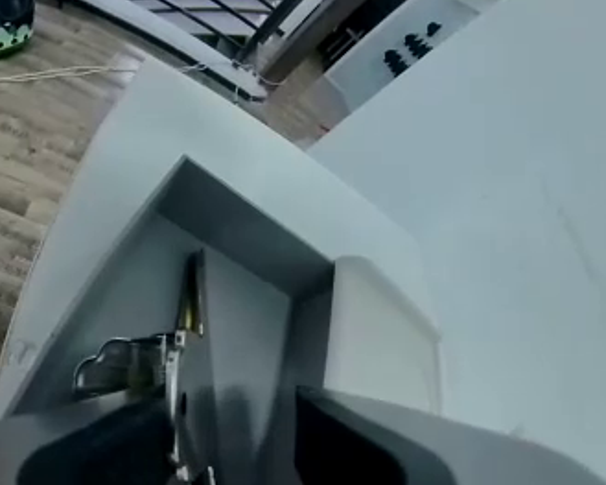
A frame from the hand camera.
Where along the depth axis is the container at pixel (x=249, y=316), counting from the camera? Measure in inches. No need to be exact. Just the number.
7
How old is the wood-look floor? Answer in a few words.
The photo can't show that.
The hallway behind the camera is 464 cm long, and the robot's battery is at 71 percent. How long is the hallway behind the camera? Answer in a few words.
464 cm
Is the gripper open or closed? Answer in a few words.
It is open.
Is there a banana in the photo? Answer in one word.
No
